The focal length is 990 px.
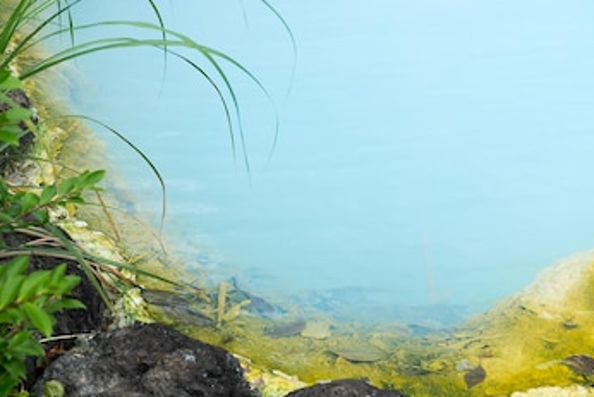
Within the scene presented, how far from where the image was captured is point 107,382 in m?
1.84

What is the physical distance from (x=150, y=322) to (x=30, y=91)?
1362 millimetres

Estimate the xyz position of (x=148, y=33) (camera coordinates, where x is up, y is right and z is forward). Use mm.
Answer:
(653, -585, 3978)

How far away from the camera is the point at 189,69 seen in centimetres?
369

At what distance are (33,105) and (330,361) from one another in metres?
1.40

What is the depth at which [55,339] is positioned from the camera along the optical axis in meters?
1.99

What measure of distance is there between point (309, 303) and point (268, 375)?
1.42 ft

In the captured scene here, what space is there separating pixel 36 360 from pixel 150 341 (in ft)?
0.68

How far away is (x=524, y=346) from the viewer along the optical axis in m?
2.36

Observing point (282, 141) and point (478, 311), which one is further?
point (282, 141)

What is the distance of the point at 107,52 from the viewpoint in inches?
150

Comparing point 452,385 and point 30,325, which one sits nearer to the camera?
point 30,325

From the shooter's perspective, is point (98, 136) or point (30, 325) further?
point (98, 136)

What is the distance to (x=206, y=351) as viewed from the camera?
75.3 inches

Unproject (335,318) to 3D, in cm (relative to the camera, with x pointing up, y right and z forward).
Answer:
(-31, 10, 255)

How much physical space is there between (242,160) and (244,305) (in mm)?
805

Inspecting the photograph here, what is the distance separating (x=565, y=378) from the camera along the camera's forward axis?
222 centimetres

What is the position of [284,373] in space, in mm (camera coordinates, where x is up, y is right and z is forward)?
(-390, -27, 2238)

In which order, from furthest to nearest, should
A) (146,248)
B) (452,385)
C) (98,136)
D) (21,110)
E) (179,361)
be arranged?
(98,136) → (146,248) → (452,385) → (179,361) → (21,110)

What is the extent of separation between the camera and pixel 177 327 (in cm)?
234

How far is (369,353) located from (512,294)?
0.50m

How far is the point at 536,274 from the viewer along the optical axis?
2.71 metres

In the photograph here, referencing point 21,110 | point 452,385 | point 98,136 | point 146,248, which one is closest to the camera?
point 21,110
